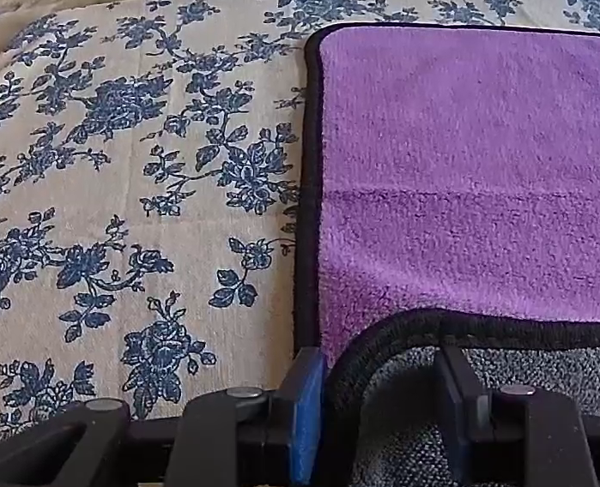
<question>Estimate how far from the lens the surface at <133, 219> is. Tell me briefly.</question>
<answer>25.3 cm, roughly.</answer>
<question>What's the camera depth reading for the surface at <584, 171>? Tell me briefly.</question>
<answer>26.6 cm, roughly.</answer>
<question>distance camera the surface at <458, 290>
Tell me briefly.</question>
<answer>21.5 cm or so.</answer>
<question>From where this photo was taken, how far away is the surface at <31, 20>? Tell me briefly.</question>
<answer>About 46.1 cm.</answer>
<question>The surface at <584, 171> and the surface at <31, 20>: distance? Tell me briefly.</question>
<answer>roughly 42.4 cm</answer>
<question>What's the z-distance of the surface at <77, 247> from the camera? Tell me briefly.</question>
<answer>About 24.1 cm.</answer>
